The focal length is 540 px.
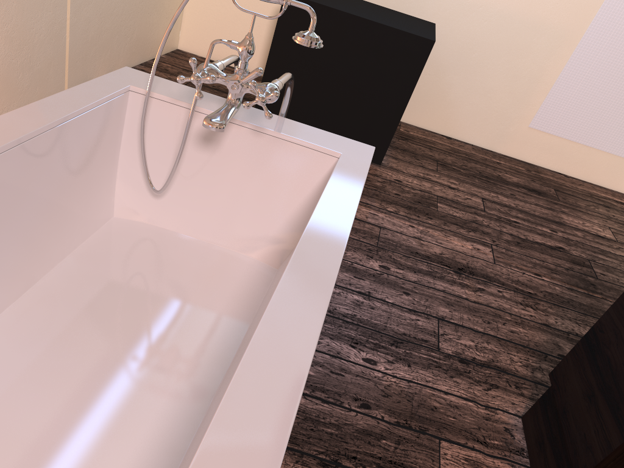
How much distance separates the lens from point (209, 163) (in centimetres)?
157

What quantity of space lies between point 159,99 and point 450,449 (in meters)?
1.34

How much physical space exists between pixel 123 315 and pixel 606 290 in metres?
2.48

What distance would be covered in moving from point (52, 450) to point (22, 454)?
5 cm

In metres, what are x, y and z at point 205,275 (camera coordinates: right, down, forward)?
(-0.30, 0.05, 1.51)

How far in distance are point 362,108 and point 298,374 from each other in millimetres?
2702

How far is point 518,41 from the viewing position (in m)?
3.88

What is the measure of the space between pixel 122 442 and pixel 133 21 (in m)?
3.20

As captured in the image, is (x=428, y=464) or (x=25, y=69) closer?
(x=428, y=464)

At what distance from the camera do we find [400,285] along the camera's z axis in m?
2.30

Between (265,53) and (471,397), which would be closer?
(471,397)

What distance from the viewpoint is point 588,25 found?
12.3 feet

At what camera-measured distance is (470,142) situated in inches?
171

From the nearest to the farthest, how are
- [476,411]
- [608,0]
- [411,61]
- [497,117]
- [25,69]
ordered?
[476,411] → [25,69] → [411,61] → [608,0] → [497,117]

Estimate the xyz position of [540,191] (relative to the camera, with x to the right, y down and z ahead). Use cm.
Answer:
(162, -45, 382)

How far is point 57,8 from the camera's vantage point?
8.84 feet

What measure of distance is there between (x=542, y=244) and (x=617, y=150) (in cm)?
169

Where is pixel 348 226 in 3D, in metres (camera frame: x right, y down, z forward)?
(0.08, -0.06, 1.16)

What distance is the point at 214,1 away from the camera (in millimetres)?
4141

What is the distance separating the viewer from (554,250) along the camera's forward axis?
3027 millimetres

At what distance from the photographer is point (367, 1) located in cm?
365

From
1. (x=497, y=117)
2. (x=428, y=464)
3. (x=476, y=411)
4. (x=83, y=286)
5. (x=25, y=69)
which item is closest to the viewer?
(x=83, y=286)

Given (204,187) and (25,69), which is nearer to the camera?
(204,187)
